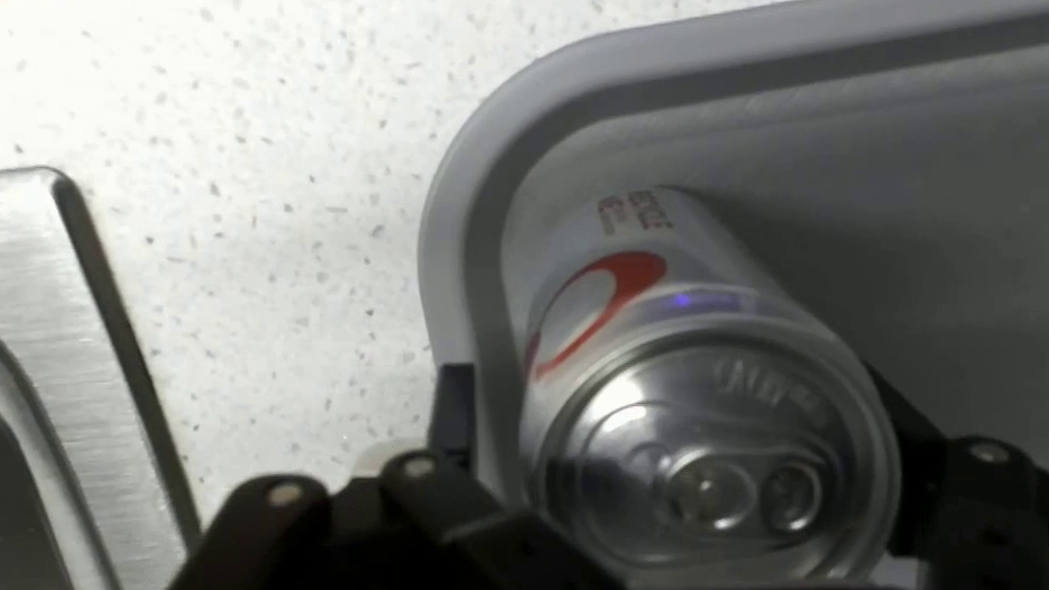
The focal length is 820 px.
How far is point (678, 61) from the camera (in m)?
0.19
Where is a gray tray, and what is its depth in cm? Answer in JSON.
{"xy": [932, 132], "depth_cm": 20.6}
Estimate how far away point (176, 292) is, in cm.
22.9
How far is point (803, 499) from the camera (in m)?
0.13
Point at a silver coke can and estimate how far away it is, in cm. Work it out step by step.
Position in the image: (712, 458)
Opposite edges: (524, 402), (866, 372)
Size in the image = √((866 - 524)² + (402 - 372)²) = 343 px
Physical size ≈ 5.4 cm
Distance from the camera = focal length × physical size / size in the image = 820 × 5.4 / 343 = 12.9 cm
